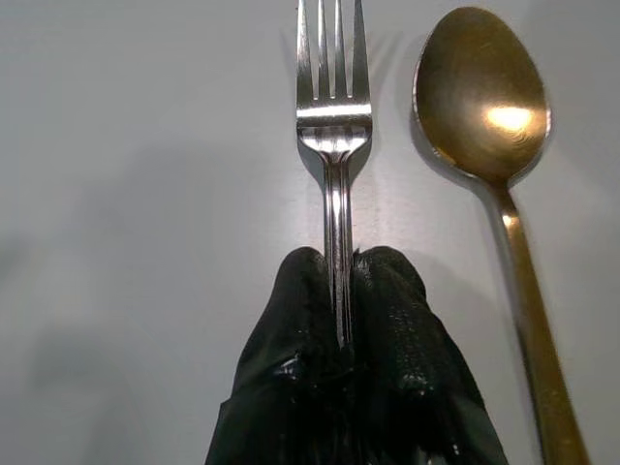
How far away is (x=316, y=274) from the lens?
95 mm

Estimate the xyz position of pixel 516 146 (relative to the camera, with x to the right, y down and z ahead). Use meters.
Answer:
(0.058, -0.022, 0.110)

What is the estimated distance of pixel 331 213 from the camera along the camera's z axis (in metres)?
0.111

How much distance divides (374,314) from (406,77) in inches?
2.88

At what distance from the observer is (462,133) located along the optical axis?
0.351 feet

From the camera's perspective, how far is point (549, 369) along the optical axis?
9.1 centimetres

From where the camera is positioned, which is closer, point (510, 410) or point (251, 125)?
point (510, 410)

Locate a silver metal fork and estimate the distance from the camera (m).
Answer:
(332, 115), 0.113 m

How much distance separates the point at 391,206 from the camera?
116 mm

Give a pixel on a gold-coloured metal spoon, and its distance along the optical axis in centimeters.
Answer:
(483, 87), 10.9 centimeters

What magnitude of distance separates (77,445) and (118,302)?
0.036 meters

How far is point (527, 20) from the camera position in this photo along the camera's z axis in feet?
0.383

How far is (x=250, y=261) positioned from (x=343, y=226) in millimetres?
29

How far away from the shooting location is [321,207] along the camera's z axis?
11.5 cm

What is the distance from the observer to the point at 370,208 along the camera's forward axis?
4.57 inches

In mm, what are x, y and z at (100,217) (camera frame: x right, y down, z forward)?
(-64, -3, 119)

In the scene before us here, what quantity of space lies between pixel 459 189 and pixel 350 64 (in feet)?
0.160

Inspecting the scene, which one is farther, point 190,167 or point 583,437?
point 190,167
